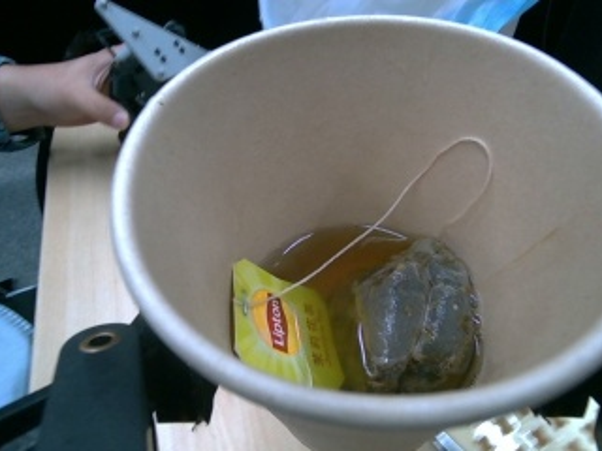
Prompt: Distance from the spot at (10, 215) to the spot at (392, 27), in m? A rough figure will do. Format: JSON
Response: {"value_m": 1.50}

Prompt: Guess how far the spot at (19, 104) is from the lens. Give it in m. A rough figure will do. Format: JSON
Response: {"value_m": 0.40}

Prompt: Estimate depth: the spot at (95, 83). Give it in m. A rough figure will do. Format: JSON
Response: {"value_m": 0.37}

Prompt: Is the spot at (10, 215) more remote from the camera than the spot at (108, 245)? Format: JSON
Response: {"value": true}

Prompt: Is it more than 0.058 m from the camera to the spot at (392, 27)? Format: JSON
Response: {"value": true}

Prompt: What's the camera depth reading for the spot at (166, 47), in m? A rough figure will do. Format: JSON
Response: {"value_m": 0.35}

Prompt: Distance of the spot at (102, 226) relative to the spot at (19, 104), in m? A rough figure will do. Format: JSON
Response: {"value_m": 0.15}

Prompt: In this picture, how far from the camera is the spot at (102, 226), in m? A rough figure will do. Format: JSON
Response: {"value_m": 0.38}

